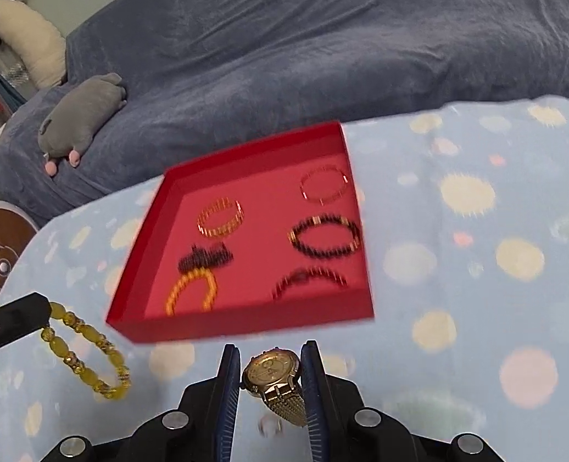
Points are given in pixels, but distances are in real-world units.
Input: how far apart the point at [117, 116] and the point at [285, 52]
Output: Around 66.4 cm.
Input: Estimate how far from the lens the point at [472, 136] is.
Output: Around 37.1 cm.
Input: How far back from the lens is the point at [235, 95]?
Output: Around 87.8 cm.
